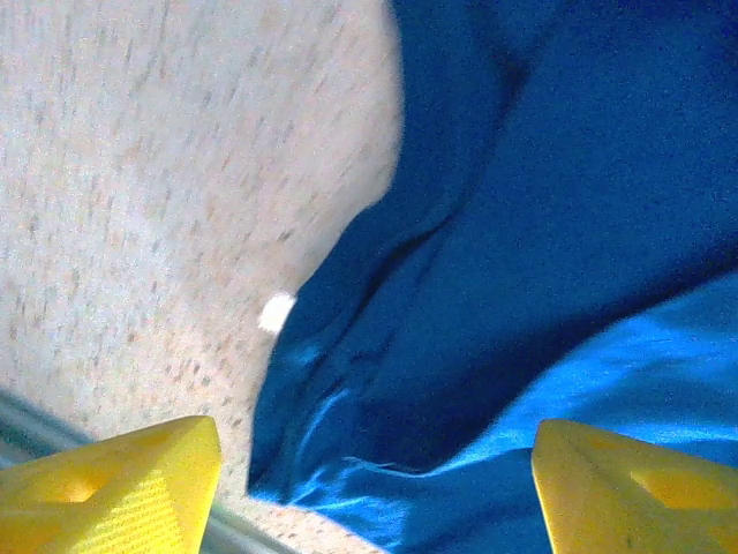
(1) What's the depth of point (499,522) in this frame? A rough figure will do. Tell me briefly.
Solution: Its depth is about 0.18 m.
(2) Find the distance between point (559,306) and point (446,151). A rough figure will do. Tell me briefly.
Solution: 0.07 m
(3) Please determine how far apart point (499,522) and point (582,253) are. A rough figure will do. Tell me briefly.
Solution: About 0.11 m apart.
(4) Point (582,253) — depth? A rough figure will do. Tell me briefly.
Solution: The depth is 0.15 m.
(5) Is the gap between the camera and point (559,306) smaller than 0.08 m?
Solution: no
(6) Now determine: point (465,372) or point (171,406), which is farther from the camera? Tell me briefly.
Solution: Point (171,406) is further.
